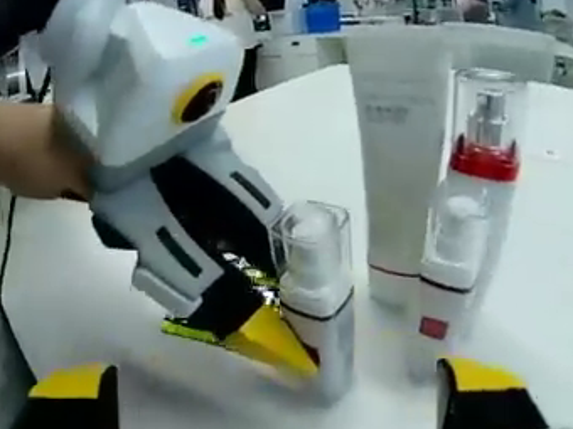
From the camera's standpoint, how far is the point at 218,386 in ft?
0.683

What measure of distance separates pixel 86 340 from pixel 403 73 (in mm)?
303

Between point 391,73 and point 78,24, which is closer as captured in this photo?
point 78,24

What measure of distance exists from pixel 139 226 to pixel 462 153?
0.158 m

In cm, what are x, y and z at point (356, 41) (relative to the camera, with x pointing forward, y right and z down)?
(17.2, 3.8, -9.3)

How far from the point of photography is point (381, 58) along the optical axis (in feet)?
0.555

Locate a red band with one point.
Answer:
[482, 160]

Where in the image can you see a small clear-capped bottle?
(454, 263)

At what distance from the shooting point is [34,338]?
251mm

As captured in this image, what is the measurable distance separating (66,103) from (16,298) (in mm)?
314

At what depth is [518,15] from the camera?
267.4 cm

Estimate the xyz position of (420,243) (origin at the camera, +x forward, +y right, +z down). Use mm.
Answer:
(208, 83, 18)

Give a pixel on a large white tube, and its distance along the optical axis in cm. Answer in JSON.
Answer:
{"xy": [400, 152], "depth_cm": 18.9}

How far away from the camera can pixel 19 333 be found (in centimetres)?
25.6

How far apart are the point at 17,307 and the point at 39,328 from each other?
0.203 ft

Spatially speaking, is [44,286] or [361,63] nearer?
[361,63]

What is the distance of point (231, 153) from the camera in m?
0.191

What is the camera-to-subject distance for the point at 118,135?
0.118 metres

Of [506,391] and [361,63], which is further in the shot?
[361,63]

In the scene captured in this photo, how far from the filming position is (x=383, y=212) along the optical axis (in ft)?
0.697
